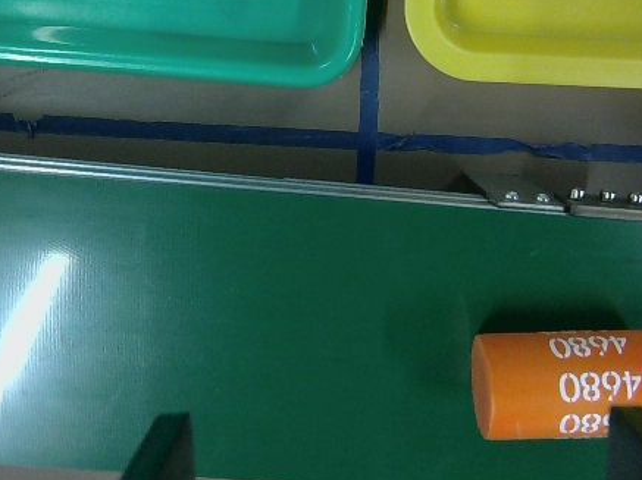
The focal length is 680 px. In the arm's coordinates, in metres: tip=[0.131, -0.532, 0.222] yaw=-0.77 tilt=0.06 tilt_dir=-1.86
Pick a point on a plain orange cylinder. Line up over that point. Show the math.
Plain orange cylinder: pixel (542, 385)
Going straight down, the gripper lands at: (362, 249)
Offset right in the image ~ 0.071 m
Offset up in the image ~ -0.047 m
Image right, in the arm's axes = (cos(yaw), sin(yaw)) = (cos(-0.77), sin(-0.77)) = (0.718, -0.696)
Image up, in the arm's axes = (-sin(yaw), cos(yaw)) = (0.696, 0.718)
Move = offset right * image right + offset up * image up = 0.071 * (0.718, -0.696) + (-0.047) * (0.696, 0.718) = (0.018, -0.083) m
Target = tip + move = (0.131, -0.532) + (0.018, -0.083) = (0.149, -0.615) m
Length of the move = sqrt(0.018**2 + (-0.083)**2) = 0.085 m
Lined up before the move (within 0.02 m)? 0.085 >= 0.02, so no
